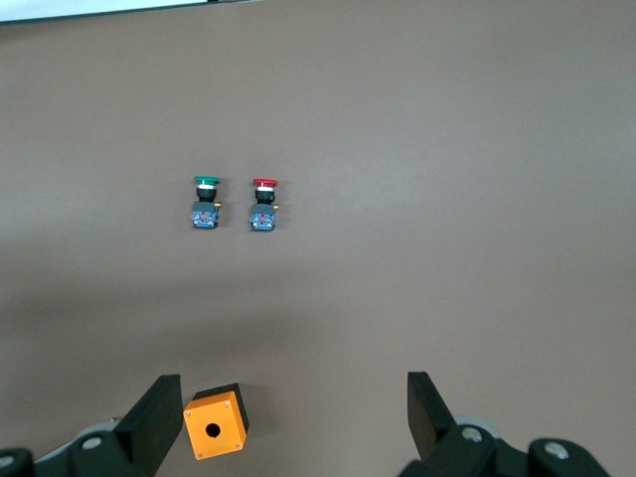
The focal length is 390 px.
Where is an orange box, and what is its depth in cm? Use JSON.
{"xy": [216, 421], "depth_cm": 56.5}
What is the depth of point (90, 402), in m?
0.623
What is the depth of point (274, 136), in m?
0.603
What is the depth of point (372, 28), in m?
0.594
